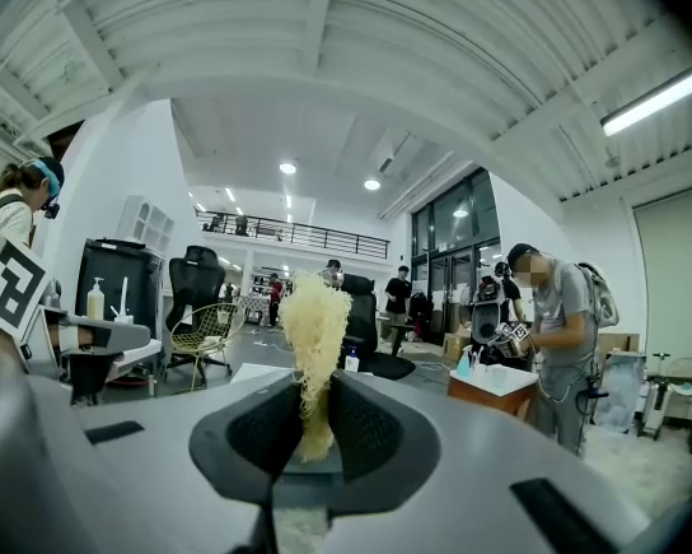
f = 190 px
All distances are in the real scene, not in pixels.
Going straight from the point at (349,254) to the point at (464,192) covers 3.9 m.
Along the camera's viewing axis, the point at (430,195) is 5.2 m out.
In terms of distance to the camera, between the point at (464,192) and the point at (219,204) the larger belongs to the point at (219,204).
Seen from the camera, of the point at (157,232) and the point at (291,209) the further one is the point at (291,209).
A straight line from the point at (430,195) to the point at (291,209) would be 4.5 m long.
